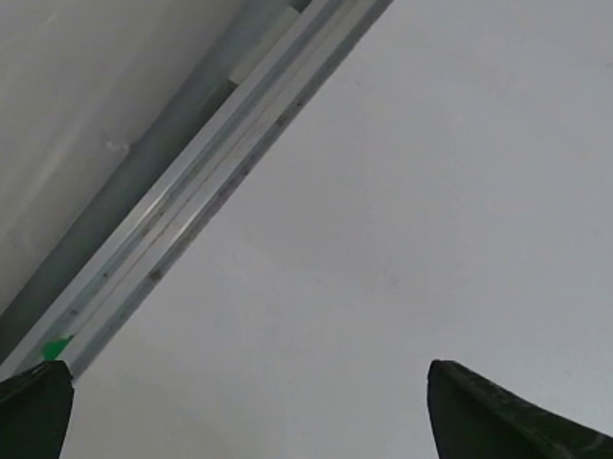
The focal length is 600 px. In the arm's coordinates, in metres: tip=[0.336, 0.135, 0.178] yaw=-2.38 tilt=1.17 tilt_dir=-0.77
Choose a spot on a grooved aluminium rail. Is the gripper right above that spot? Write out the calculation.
Grooved aluminium rail: at (219, 176)
Going straight down, the gripper lands at: (284, 429)
Error right in the picture ≈ -0.036 m
Error up in the picture ≈ 0.143 m
Picture right, in the arm's axes = (cos(yaw), sin(yaw)) = (cos(-2.38), sin(-2.38)) = (-0.724, -0.690)
Picture up, in the arm's axes = (-sin(yaw), cos(yaw)) = (0.690, -0.724)
Move = error right * picture right + error up * picture up = -0.036 * (-0.724, -0.690) + 0.143 * (0.690, -0.724) = (0.125, -0.079) m
Goal = tip + move = (0.336, 0.135) + (0.125, -0.079) = (0.461, 0.056) m
Length of the move = sqrt(0.125^2 + (-0.079)^2) = 0.148 m
Lined up (within 0.02 m)? 0.148 >= 0.02, so no
